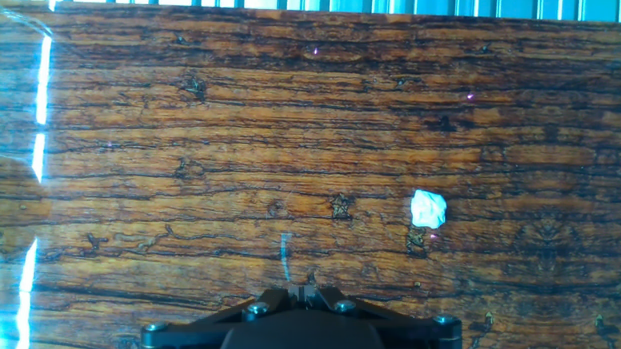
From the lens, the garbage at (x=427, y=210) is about 42.7 cm away.
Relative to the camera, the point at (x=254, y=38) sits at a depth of 42.4 cm.
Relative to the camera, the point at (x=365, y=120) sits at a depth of 42.6 cm.
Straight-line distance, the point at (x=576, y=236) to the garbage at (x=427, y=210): 14.3 cm.
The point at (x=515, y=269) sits 42.9 cm from the camera.
